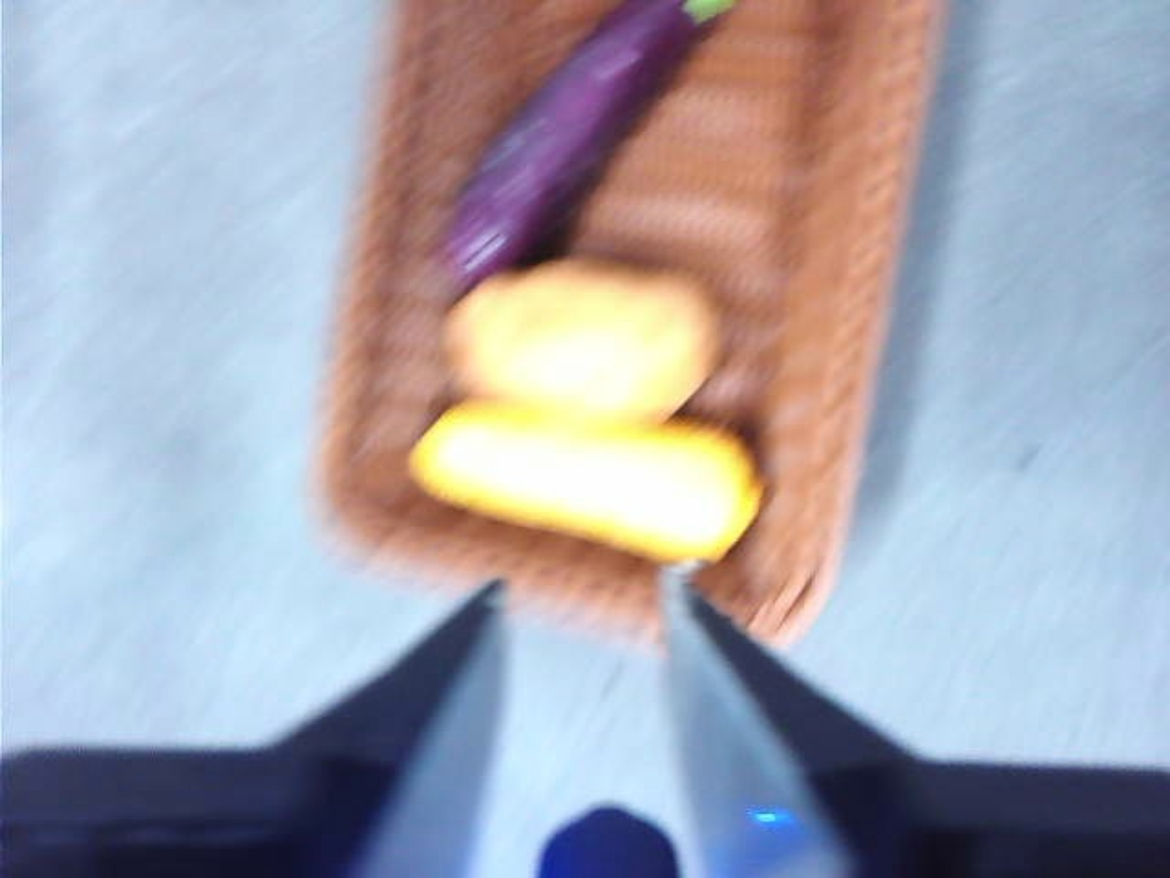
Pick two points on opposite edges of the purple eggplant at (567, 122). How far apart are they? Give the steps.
Physical size ≈ 3.5 cm
Opposite edges: (533, 95), (608, 154)
Size in pixels = √((608 − 533)² + (154 − 95)²) = 95 px
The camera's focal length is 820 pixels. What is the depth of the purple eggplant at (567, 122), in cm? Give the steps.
Distance from the camera = focal length × physical size / size in pixels = 820 × 3.5 / 95 = 30.2 cm
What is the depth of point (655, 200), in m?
0.345
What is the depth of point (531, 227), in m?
0.308
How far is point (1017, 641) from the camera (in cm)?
31.3
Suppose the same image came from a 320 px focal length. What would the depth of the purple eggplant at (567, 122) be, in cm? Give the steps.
Distance from the camera = focal length × physical size / size in pixels = 320 × 3.5 / 95 = 11.8 cm
